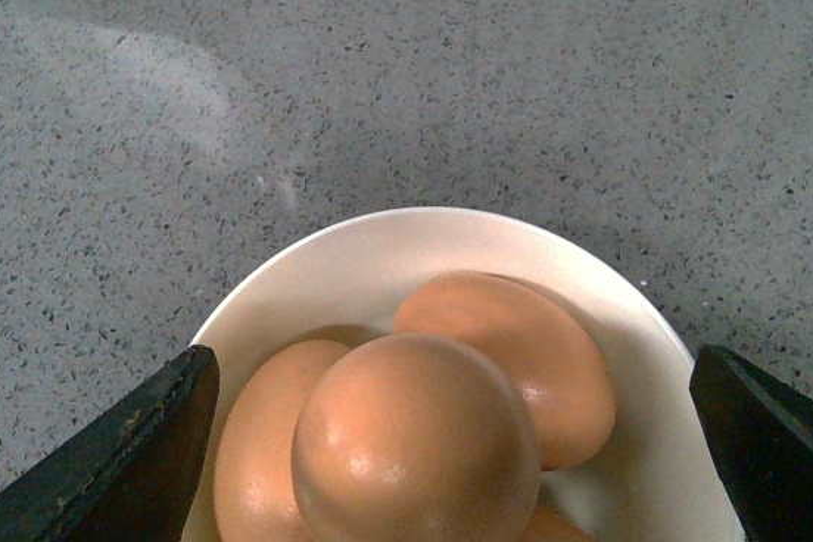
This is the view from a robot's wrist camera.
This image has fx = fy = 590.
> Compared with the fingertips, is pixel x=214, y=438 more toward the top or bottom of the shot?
bottom
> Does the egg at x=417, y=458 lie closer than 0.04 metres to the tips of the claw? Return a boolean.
true
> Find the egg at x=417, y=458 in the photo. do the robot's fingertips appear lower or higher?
higher
